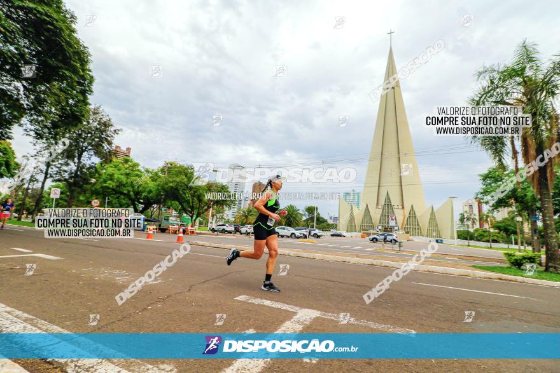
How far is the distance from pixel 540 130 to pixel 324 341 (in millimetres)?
12732

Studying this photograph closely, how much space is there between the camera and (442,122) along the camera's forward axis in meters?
14.7

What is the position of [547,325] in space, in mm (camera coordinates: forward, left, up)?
(3758, -3891, -2017)

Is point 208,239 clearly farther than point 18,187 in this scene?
No

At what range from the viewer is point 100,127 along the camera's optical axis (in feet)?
95.8

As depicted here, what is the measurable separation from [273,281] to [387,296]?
7.58 feet

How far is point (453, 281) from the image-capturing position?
7180 millimetres

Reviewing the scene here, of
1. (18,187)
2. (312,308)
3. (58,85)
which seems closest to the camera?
(312,308)

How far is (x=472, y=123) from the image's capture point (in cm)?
1192

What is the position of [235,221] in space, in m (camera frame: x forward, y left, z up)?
(72.12, 12.52, -9.77)

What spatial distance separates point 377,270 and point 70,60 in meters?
18.8

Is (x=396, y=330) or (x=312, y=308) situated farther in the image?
(x=312, y=308)

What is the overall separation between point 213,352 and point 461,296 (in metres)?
5.24

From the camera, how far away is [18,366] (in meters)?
2.01

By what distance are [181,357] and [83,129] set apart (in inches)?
1336

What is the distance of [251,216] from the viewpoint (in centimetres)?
6406

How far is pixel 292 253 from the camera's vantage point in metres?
11.8

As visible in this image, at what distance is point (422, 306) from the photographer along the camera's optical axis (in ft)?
14.0

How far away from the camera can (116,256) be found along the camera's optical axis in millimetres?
7922

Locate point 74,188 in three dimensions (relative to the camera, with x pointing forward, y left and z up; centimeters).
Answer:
(2861, 2272, -21)

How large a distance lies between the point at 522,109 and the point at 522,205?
41.9 feet

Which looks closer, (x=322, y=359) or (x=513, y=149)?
(x=322, y=359)

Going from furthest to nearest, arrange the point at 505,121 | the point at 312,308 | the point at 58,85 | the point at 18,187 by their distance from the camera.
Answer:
the point at 18,187 > the point at 58,85 > the point at 505,121 > the point at 312,308
